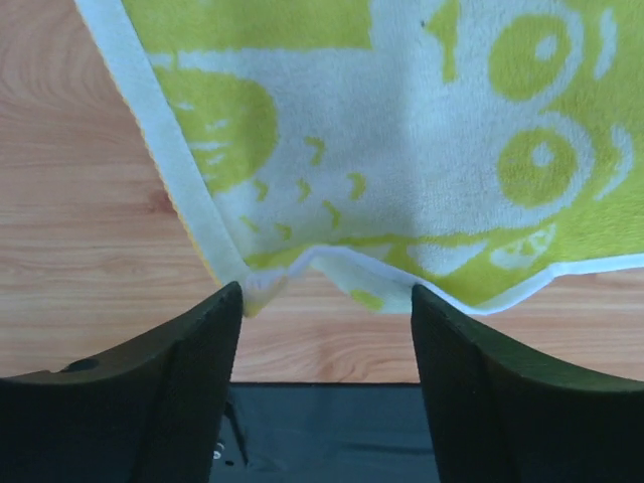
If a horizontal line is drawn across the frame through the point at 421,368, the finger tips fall above it.
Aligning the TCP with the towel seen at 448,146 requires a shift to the right.
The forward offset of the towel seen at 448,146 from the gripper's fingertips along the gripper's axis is 4 centimeters.
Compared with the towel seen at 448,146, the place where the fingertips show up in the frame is lower.
